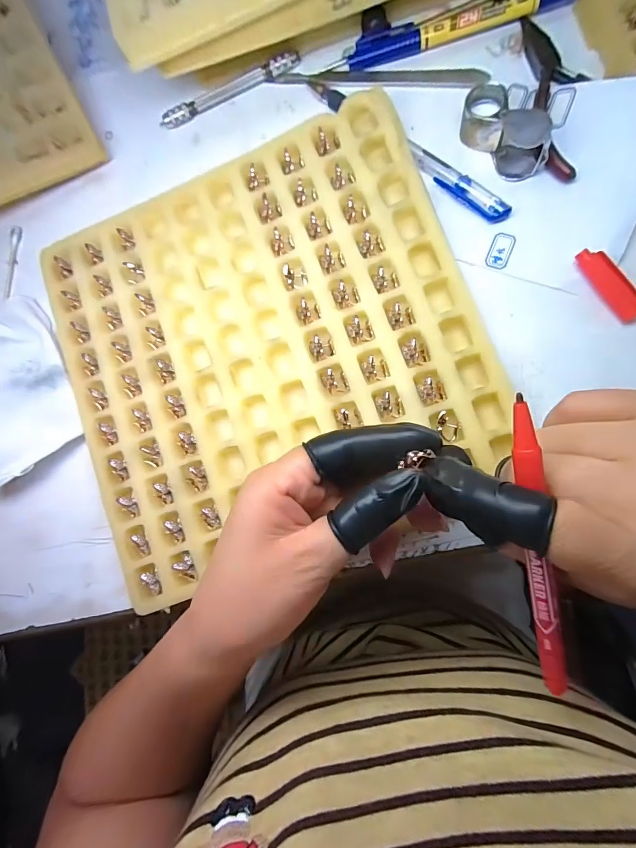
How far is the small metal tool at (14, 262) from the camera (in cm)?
28.4
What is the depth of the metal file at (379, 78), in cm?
25.4
